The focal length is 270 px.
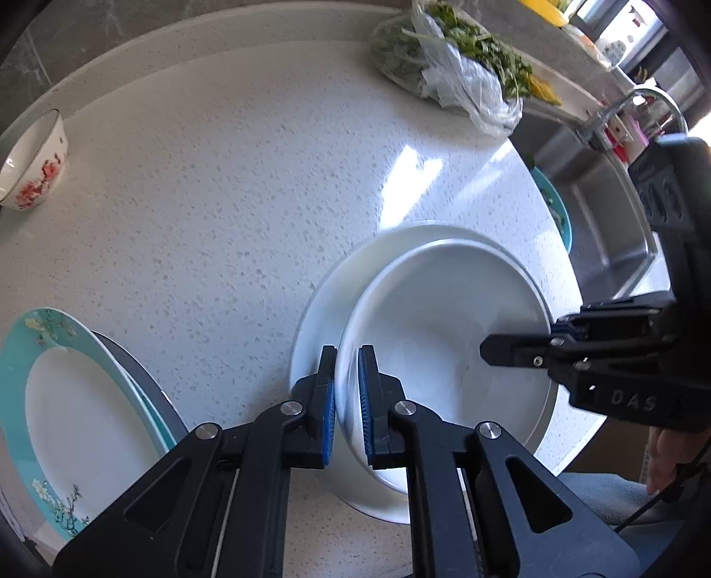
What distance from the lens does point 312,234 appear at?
19.5 cm

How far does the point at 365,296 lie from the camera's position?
112 millimetres

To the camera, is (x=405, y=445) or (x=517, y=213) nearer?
(x=405, y=445)

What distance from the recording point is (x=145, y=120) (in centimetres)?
18.8

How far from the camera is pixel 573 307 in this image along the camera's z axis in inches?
9.85

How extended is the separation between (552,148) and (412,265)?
845 mm

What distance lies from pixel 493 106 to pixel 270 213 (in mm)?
270

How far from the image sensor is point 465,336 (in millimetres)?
155

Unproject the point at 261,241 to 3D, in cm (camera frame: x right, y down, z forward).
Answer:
(-6.0, -3.4, 18.6)

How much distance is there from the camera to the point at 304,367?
11.2 centimetres

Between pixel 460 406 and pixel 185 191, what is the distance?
0.251 m

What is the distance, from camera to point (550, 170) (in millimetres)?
669

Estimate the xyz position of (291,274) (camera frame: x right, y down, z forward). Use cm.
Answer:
(-3.8, -1.0, 18.6)

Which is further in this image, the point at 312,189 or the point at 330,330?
the point at 312,189

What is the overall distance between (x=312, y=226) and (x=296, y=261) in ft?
0.096

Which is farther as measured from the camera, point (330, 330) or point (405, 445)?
point (330, 330)

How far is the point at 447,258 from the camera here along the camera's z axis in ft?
0.436

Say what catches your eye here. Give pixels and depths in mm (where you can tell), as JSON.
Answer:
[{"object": "teal-rimmed floral plate", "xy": [66, 400]}, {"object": "steel sink", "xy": [609, 231]}, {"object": "deep white plate", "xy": [444, 337], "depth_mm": 156}, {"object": "larger white plate", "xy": [324, 306], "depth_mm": 120}]
